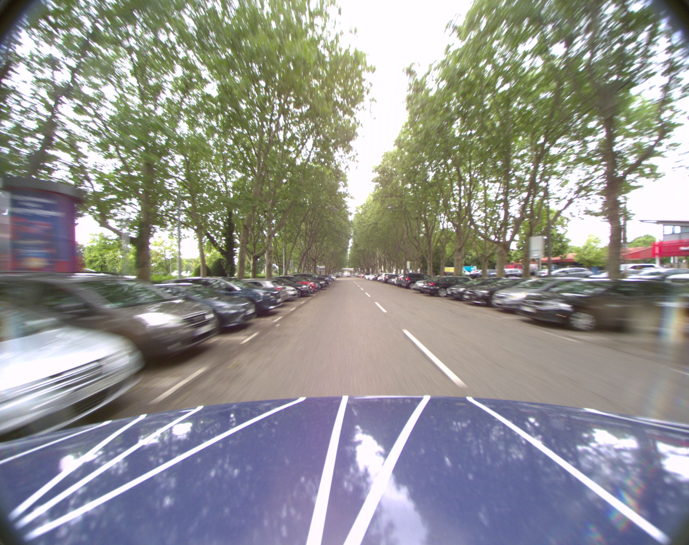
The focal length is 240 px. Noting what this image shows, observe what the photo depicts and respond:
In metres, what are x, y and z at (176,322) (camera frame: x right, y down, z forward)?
(-3.12, 0.87, 4.45)

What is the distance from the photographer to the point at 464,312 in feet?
34.2

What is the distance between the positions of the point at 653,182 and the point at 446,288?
19.2m

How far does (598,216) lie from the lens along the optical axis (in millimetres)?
22261

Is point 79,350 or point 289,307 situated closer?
point 79,350

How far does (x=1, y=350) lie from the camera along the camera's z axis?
9.22 ft

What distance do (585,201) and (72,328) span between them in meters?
33.4

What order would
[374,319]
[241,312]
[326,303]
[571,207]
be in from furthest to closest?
1. [571,207]
2. [326,303]
3. [374,319]
4. [241,312]

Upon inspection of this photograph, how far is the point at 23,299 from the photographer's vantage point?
3.98 m

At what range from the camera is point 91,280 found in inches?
207

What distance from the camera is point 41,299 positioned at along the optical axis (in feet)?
13.2

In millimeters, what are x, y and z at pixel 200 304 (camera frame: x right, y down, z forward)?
(-4056, 797, 6723)

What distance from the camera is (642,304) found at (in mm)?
6315

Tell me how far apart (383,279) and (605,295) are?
32479mm

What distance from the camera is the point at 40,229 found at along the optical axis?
6.15m

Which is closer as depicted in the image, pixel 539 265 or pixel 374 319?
pixel 374 319

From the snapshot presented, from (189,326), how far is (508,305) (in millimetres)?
10105

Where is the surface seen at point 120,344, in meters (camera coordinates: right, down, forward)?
(-3.66, 1.12, 3.93)

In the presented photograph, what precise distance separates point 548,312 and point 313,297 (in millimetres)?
12903

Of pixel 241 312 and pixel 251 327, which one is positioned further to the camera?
pixel 251 327

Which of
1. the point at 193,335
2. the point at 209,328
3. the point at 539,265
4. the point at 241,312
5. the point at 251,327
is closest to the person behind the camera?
the point at 193,335

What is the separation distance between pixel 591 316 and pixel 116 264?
108333 mm

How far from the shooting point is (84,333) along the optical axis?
3892 millimetres
